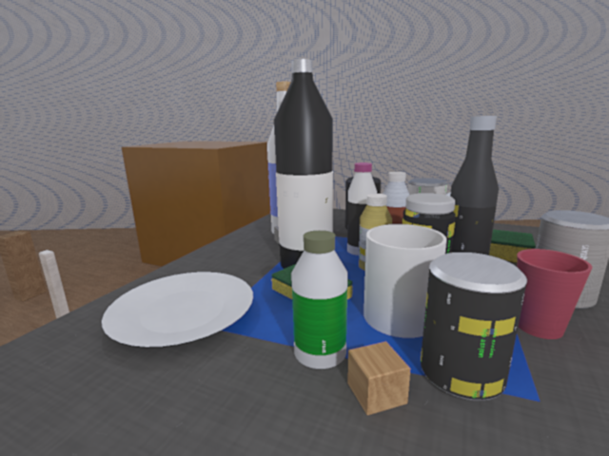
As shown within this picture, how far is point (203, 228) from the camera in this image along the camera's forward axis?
2158mm

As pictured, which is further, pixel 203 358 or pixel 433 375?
pixel 203 358

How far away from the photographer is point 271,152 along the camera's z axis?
0.677m

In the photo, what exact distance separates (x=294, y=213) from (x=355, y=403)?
0.934ft

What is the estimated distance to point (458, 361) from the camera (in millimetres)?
284

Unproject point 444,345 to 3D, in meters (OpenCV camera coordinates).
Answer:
(0.118, 0.099, 0.289)

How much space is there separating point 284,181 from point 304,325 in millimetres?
244

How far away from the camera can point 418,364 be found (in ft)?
1.112

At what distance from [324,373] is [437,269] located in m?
0.145

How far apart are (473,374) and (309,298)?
0.149 meters

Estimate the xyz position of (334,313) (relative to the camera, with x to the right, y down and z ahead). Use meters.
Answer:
(0.028, 0.079, 0.320)

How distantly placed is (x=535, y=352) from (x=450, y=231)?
157 mm

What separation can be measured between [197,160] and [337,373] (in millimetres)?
1895

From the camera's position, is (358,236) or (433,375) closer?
(433,375)

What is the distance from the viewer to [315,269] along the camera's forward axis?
312mm

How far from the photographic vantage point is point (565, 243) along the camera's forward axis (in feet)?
1.344

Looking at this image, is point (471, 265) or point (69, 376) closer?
point (471, 265)

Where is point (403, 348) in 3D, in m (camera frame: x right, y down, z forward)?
(0.105, 0.127, 0.363)

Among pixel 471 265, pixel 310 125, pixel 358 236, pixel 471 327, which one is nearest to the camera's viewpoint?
pixel 471 327

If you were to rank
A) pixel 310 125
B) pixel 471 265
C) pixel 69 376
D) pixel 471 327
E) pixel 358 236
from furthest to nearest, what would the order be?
pixel 358 236, pixel 310 125, pixel 69 376, pixel 471 265, pixel 471 327

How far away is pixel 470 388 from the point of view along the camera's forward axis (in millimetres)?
287

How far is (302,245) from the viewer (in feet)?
1.728

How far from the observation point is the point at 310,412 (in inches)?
11.28
